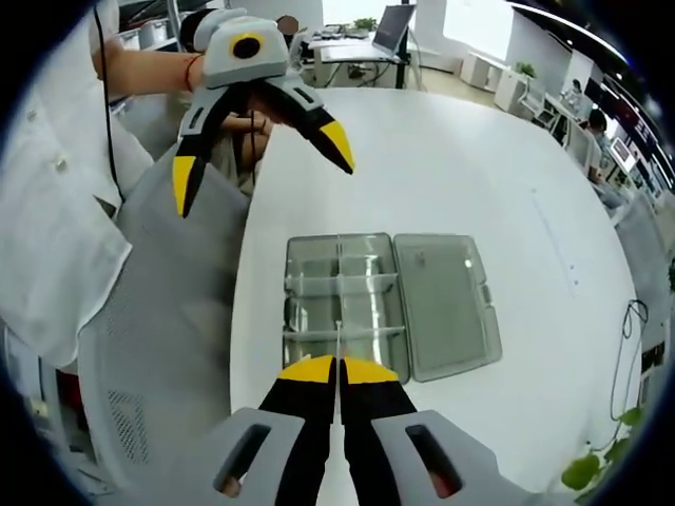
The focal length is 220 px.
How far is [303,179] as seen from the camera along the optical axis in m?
0.352

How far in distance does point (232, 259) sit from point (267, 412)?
27.8 centimetres

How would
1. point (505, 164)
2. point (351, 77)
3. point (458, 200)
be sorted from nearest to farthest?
point (458, 200), point (505, 164), point (351, 77)

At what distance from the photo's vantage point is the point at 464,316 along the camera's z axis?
215 mm

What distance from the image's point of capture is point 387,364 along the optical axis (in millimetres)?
216

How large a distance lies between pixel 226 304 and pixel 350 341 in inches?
6.74

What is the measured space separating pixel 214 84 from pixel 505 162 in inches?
22.75

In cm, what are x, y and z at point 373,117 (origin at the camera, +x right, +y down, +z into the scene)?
(8.5, -33.9, 45.7)

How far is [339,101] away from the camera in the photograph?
510 millimetres

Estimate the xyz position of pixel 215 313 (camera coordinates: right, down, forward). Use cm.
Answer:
(-15.8, 7.1, 25.1)

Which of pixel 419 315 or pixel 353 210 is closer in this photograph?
pixel 419 315

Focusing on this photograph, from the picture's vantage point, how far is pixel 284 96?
15.9 cm

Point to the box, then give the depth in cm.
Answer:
(363, 258), 27.5 cm

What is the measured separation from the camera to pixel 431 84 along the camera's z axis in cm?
249.1

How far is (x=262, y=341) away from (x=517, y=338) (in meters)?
0.328

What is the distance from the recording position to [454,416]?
0.180m

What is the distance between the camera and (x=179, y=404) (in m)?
0.152

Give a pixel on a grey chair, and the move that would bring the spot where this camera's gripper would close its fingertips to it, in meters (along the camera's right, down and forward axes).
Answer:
(158, 349), offset (-0.194, 0.035, 0.039)

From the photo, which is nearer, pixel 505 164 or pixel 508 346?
pixel 508 346
